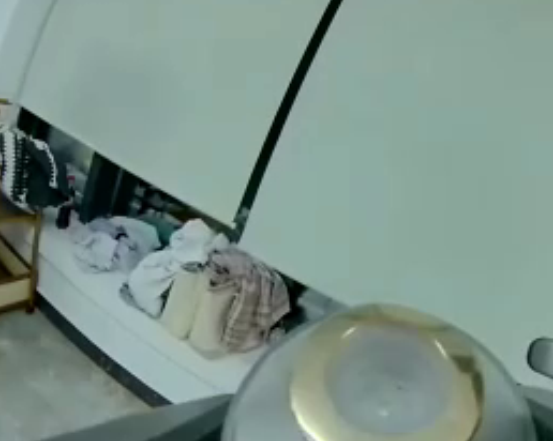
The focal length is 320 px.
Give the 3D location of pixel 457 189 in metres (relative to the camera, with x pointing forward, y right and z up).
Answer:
(0.889, 0.551, 0.105)

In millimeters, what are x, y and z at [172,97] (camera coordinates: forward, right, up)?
(1308, -430, 488)

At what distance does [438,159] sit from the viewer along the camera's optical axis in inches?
35.83

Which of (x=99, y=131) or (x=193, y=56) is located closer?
(x=193, y=56)

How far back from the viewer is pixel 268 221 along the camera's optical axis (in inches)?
45.80

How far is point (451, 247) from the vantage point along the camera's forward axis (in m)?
0.91

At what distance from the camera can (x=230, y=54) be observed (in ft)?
3.92

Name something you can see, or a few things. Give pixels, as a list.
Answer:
- container [382,435]

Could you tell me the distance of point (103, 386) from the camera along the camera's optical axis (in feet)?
4.06

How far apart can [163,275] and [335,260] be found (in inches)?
23.11

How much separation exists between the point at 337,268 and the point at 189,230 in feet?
1.81

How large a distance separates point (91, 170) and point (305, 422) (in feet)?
5.95

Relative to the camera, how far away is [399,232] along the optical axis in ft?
3.19

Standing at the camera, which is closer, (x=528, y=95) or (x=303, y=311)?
(x=528, y=95)

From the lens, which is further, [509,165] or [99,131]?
[99,131]

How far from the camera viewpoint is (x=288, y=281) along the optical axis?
4.030ft

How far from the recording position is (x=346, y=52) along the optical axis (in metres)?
1.02

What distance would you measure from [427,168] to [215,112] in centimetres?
79.4
